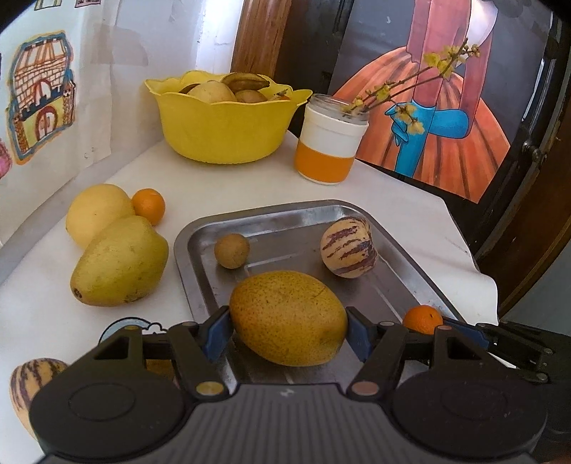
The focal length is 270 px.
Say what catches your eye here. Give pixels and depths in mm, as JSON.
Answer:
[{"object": "yellow bowl", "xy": [221, 131], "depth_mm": 259}, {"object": "pear", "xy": [119, 262], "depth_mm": 133}, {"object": "small brown fruit", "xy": [232, 250], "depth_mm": 194}, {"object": "metal tray", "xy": [285, 213], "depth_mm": 254}, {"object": "mango", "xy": [288, 317], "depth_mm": 119}, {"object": "white table", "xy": [392, 199], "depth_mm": 361}]

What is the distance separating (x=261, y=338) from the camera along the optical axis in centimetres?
12.1

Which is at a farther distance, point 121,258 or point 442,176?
point 442,176

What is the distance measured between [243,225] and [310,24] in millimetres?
550

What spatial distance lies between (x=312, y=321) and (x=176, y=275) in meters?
0.118

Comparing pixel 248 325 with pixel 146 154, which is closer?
pixel 248 325

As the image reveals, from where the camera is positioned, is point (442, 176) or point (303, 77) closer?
point (303, 77)

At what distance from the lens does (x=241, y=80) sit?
0.312 m

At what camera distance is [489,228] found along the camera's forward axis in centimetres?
76.3

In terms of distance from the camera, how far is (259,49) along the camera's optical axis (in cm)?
33.8

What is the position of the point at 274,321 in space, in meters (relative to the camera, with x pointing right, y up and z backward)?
(-0.006, -0.034, -0.119)

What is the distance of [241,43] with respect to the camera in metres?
0.331

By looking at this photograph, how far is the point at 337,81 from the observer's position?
1.788 feet

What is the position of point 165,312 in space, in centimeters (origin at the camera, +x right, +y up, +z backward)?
(-8.3, -4.5, -16.4)

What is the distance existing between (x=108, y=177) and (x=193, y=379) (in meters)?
0.300

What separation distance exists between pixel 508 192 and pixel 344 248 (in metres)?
0.871

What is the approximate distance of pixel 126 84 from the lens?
0.739 feet

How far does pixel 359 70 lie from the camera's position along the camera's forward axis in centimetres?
51.7
